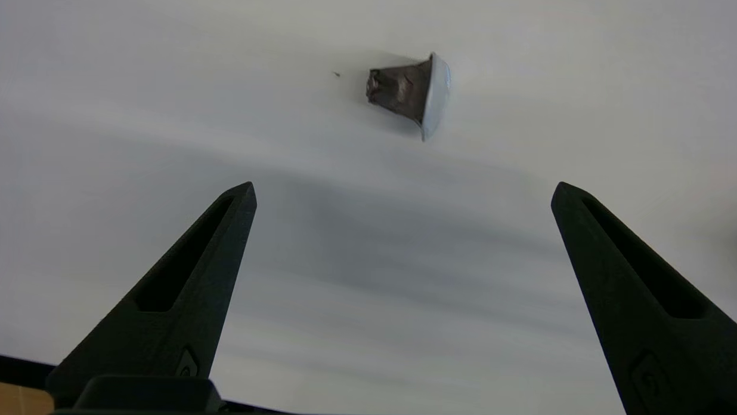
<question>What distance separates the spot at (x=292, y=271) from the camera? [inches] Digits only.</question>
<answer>7.9</answer>
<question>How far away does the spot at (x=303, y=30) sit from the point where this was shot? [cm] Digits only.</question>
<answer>15.3</answer>
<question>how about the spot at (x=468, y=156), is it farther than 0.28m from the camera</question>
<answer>No</answer>
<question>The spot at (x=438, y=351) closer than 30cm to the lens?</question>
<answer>Yes</answer>
